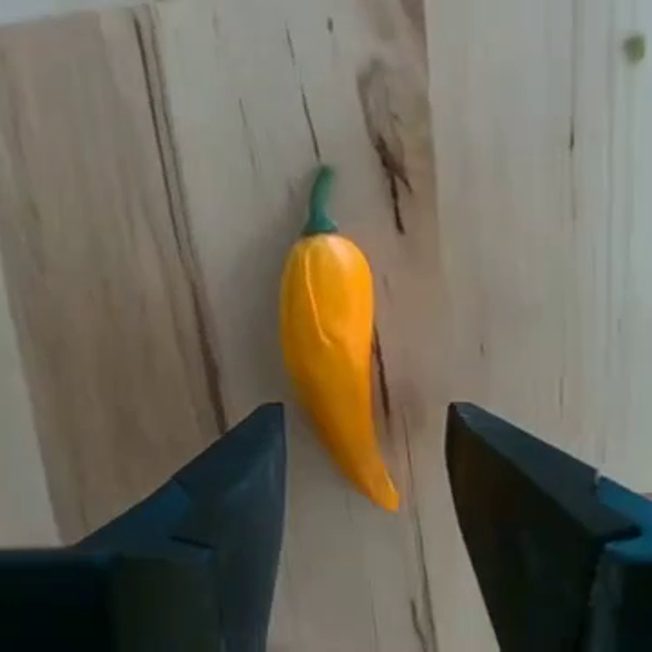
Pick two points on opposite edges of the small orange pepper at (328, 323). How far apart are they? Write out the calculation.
Actual span ≈ 5.5 cm
Opposite edges: (313, 186), (345, 476)
Span in pixels = √((345 − 313)² + (476 − 186)²) = 292 px
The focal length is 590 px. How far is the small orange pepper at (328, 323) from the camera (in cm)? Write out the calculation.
Distance from the camera = focal length × actual span ÷ span in pixels = 590 × 5.5 ÷ 292 = 11.1 cm
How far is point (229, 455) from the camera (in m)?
0.080
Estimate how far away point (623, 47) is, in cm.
10.0
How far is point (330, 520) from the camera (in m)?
0.122
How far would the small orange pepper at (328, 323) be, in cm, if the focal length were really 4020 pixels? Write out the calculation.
Distance from the camera = focal length × actual span ÷ span in pixels = 4020 × 5.5 ÷ 292 = 75.7 cm
